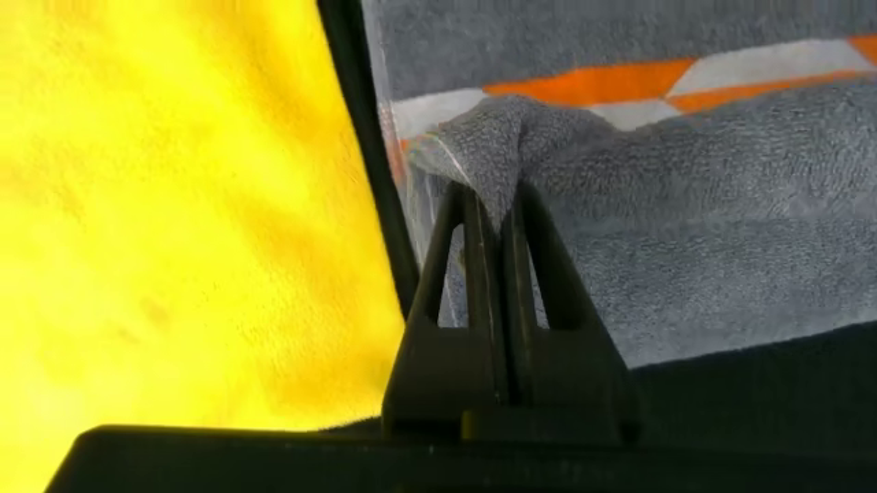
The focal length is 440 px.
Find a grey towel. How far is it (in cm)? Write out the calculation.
Position in the image: (714, 204)
Opposite edges: (640, 129), (652, 362)
Apparent size = √((652 − 640)² + (362 − 129)²) = 233 px
Physical size ≈ 9.7 cm
Depth = focal length × physical size ÷ apparent size = 440 × 9.7 ÷ 233 = 18.3 cm
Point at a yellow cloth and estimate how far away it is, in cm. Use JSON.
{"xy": [199, 308], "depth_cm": 16.5}
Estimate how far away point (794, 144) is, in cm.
16.4
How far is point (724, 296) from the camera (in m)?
0.180
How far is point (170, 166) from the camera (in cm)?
16.1
